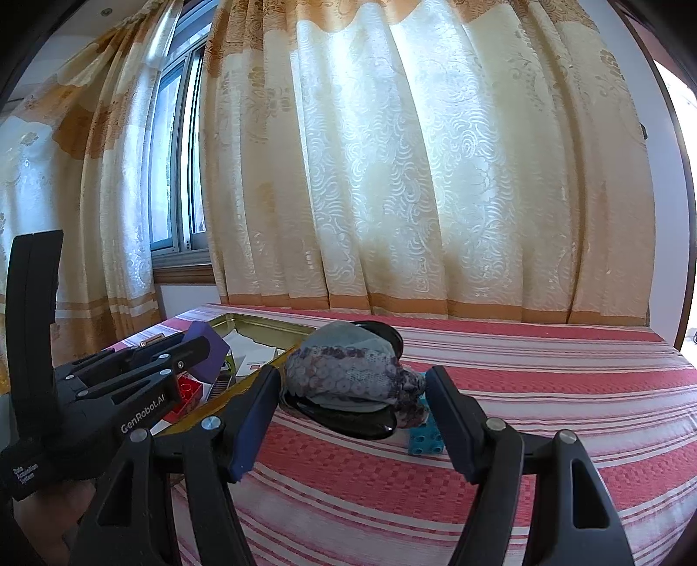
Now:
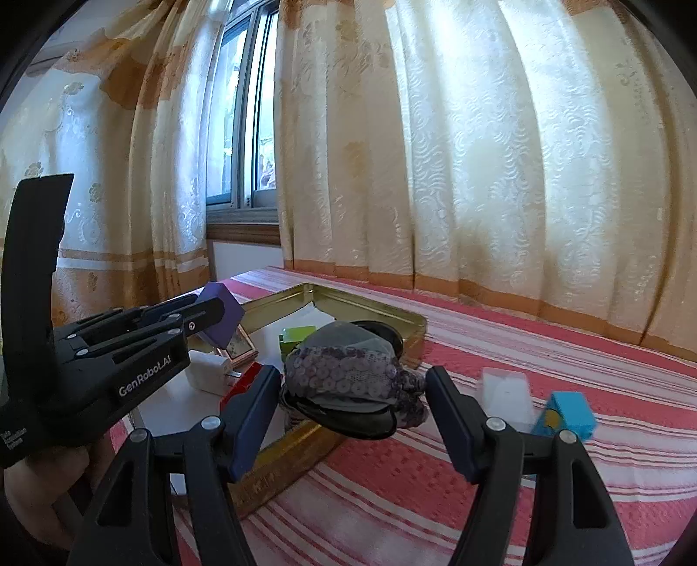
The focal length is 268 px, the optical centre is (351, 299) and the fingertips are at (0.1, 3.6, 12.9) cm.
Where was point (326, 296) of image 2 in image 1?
[246, 322]
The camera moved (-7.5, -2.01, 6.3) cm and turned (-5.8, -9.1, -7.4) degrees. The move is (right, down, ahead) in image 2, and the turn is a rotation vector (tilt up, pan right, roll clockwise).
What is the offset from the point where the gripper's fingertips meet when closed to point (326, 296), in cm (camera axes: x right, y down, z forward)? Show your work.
Same point in image 1: (246, 322)
Lens distortion: too large to triangulate
Depth ≈ 38.2 cm
Right of the camera = (x − centre x) × depth ÷ focal length = (326 − 351) × 38.2 ÷ 268 = -3.6 cm
Down from the camera = (y − centre y) × depth ÷ focal length = (296 − 299) × 38.2 ÷ 268 = -0.4 cm
Offset = (right, down, depth) − fingertips = (-3.6, -0.4, 38.2) − (0.1, 3.6, 12.9) = (-3.7, -4.0, 25.3) cm
Would closing now pinch that exact spot? no
